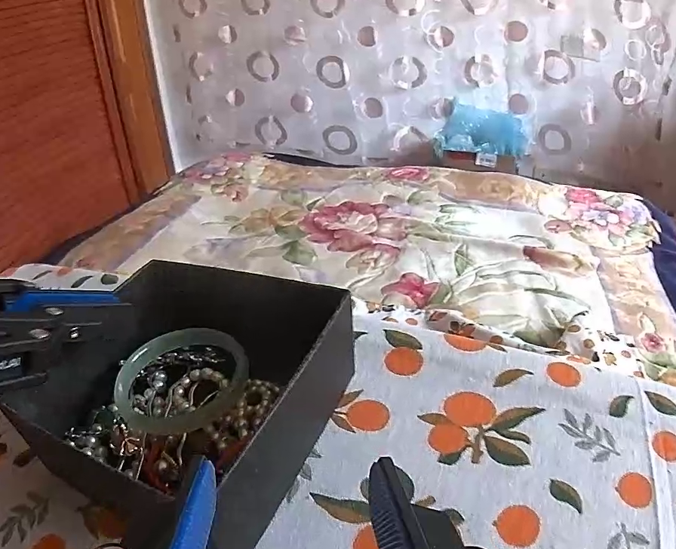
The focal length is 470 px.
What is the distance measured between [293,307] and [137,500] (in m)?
0.119

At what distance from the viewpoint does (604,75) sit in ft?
5.055

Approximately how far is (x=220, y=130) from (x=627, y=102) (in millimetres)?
1849

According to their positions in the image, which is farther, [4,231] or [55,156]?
[55,156]

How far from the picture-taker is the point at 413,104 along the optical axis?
1.903m

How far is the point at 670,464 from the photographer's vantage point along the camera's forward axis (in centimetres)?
18.0

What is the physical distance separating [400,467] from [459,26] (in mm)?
1919

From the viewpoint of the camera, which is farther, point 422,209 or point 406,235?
point 422,209

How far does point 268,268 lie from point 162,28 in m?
1.734

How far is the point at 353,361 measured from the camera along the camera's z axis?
9.45 inches

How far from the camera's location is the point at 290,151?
2147 mm

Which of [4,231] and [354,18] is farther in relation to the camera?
[354,18]

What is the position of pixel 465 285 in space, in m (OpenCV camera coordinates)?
(0.234, 0.015, 0.834)

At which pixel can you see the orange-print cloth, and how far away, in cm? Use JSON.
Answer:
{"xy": [521, 525], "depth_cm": 16.6}

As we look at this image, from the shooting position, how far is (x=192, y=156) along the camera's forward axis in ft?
7.471

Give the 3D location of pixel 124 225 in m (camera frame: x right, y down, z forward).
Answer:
(-0.510, -0.133, 1.044)

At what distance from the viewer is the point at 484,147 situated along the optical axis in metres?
1.744

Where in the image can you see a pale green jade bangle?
[132, 369]

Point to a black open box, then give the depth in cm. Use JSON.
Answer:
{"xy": [296, 339], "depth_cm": 23.2}

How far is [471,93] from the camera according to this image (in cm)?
182.1
